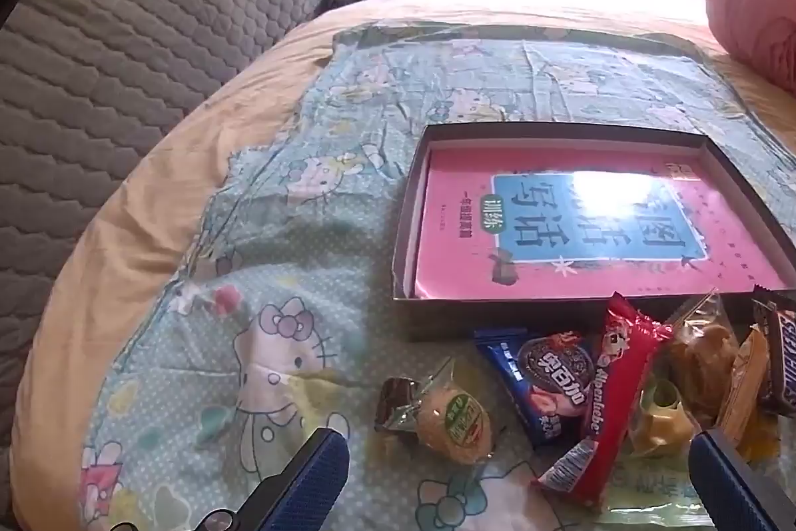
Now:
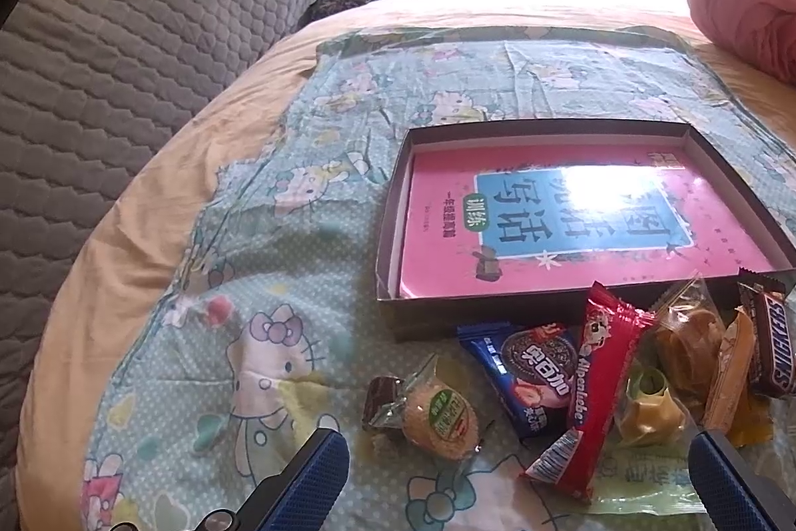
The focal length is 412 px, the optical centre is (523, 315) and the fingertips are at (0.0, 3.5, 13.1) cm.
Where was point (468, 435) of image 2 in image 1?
[482, 440]
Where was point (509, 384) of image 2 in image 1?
[525, 391]
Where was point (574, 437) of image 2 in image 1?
[589, 447]
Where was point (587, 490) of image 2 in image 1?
[599, 499]
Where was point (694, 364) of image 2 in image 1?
[707, 379]
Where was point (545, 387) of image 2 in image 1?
[561, 395]
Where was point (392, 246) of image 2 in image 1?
[407, 244]
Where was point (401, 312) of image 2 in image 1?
[416, 312]
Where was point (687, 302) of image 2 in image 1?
[703, 316]
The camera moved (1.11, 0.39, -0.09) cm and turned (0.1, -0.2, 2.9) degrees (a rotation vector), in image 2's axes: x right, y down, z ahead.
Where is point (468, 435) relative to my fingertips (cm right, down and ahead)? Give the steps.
In image 1: (482, 440)
Lens distortion: too large to triangulate
Depth by eye: about 20.0 cm
Right of the camera: about -2.8 cm
Down from the camera: about 6.1 cm
From the fingertips = (right, down, depth) - fingertips = (-2.8, 6.1, 20.0) - (0.0, 3.5, 13.1) = (-2.8, 2.6, 6.9) cm
Between the fingers? no
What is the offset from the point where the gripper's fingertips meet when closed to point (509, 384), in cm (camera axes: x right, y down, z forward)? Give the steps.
In image 1: (525, 391)
Lens distortion: small
With the camera's turn undone = (525, 391) rotated by (-0.1, 0.2, -2.9) degrees = (530, 392)
Parallax in x = 530 - 509 = 21 px
Pixels from centre = 530 - 523 = 7 px
Depth = (focal length * move right - pixels from centre * move ahead) / parallax = (412 * 1.11 - 7 * (-0.09)) / 21 = (457.32 - (-0.63)) / 21 = 457.95 / 21 = 21.8 cm
Right of the camera = (x - centre x) * depth / focal length = (509 - 523) * 21.8 / 412 = -0.7 cm
Down from the camera = (y - centre y) * depth / focal length = (384 - 315) * 21.8 / 412 = 3.7 cm
From the fingertips = (right, down, depth) - fingertips = (-0.7, 3.7, 21.8) - (0.0, 3.5, 13.1) = (-0.7, 0.2, 8.7) cm
Between the fingers? no
